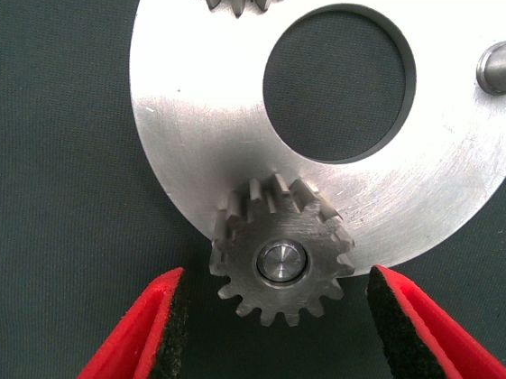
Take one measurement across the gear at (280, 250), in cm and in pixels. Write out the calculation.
Physical span ≈ 3.8 cm
Opposite edges: (236, 295), (328, 203)
Span in the image = sqrt((328 - 236)^2 + (295 - 203)^2) = 130 px
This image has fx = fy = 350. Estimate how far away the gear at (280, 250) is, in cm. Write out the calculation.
Distance = focal length * physical span / span in the image = 350 * 3.8 / 130 = 10.2 cm
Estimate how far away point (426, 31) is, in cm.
10.8
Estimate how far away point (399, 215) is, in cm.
12.4
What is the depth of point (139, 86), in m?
0.111
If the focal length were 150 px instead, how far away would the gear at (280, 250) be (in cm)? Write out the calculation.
Distance = focal length * physical span / span in the image = 150 * 3.8 / 130 = 4.4 cm
